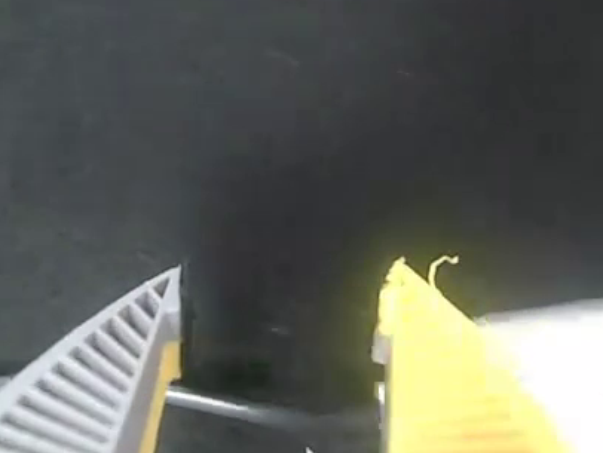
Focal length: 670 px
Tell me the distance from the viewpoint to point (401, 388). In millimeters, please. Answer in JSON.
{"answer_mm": 99}
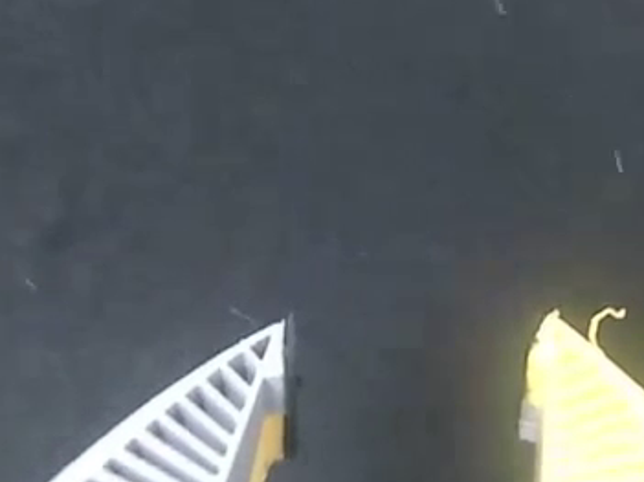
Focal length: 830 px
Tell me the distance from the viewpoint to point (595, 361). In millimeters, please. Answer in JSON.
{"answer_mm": 116}
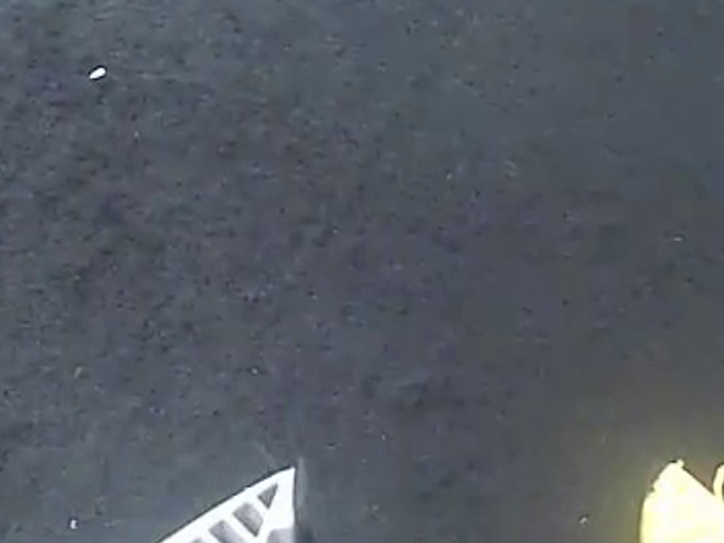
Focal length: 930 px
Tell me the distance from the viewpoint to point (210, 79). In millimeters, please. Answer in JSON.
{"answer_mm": 263}
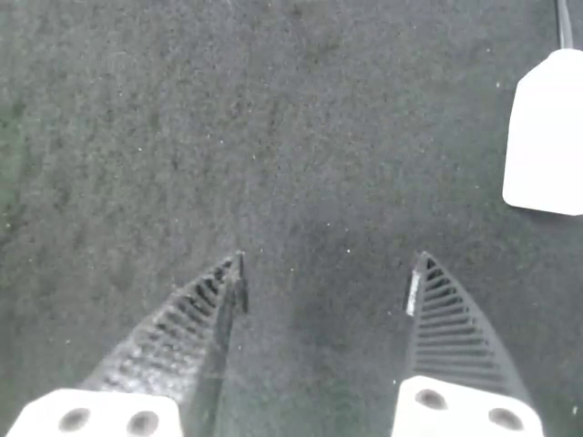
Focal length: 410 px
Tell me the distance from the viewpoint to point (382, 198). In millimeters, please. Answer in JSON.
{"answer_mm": 152}
